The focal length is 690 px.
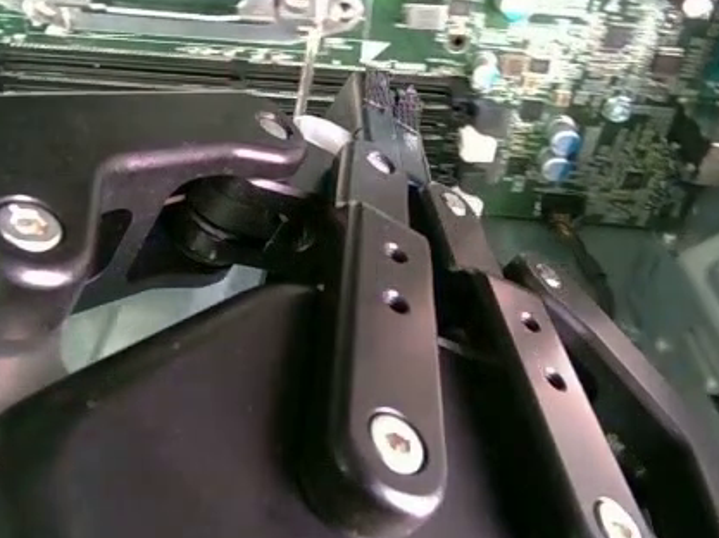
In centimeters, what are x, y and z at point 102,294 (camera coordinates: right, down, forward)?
(-3.8, 0.4, 10.0)

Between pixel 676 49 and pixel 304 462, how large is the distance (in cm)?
17.5

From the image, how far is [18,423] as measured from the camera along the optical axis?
0.196ft

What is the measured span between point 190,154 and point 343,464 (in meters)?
0.056

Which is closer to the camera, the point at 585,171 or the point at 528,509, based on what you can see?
the point at 528,509

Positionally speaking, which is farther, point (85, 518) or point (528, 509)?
point (528, 509)

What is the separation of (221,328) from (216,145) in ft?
0.118

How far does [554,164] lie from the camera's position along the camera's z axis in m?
0.206

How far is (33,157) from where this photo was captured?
3.19 inches

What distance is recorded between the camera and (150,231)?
4.40 inches

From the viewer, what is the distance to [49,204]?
77 millimetres

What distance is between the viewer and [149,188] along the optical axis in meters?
0.097

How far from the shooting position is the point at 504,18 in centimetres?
18.8

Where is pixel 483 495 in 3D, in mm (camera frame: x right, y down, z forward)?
(14, 27, 81)

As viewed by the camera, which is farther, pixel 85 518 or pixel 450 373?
pixel 450 373

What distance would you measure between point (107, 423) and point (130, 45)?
0.512ft

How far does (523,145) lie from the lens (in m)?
0.212

